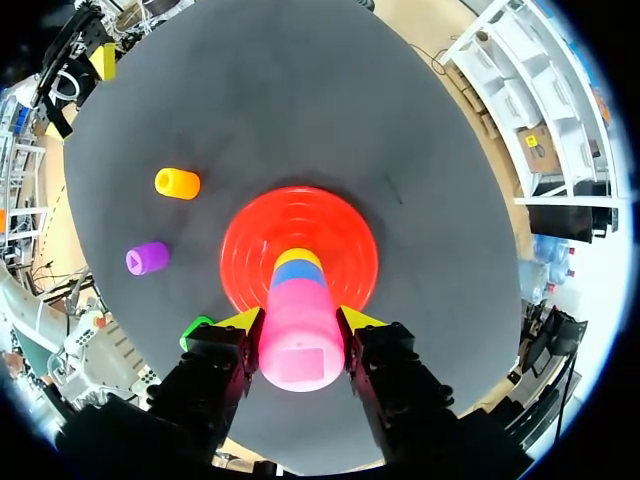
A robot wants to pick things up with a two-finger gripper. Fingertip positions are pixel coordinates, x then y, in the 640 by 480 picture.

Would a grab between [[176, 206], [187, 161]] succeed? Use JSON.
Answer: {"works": true}

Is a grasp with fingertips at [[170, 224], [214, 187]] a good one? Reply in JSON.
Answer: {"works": false, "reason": "slips"}

